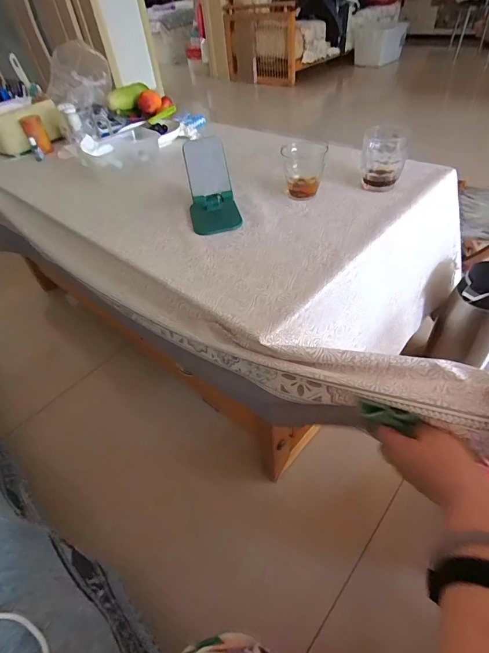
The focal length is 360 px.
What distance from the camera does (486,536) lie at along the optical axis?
26.9 centimetres

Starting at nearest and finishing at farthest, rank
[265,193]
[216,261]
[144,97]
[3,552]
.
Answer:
[3,552], [216,261], [265,193], [144,97]

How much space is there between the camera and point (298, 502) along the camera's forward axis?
2.465 ft

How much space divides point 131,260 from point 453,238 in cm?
70.8

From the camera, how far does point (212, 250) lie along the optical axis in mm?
587

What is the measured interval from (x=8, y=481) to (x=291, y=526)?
52.5 centimetres

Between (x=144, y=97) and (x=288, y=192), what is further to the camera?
(x=144, y=97)

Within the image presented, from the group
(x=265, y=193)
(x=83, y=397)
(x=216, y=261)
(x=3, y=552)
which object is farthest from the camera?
(x=83, y=397)

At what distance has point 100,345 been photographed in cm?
139.9

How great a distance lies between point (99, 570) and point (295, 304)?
18.38 inches

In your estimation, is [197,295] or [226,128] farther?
[226,128]

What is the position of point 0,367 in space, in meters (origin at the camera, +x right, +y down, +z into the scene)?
(-0.866, 0.145, 1.268)

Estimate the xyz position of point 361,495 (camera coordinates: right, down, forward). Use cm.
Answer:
(24.7, 35.5, 75.1)

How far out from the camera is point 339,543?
708mm

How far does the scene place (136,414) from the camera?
1.001 metres

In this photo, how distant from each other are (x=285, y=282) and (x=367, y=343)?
21.6 cm

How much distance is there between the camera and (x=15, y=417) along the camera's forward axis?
4.036ft

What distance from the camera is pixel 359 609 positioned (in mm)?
637

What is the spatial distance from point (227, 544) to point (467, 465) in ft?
1.787

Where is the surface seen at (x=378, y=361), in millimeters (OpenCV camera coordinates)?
(155, 41, 415)

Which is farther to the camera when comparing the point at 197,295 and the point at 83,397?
the point at 83,397

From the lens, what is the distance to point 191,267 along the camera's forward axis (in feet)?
1.832

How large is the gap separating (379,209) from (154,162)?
1.754 feet
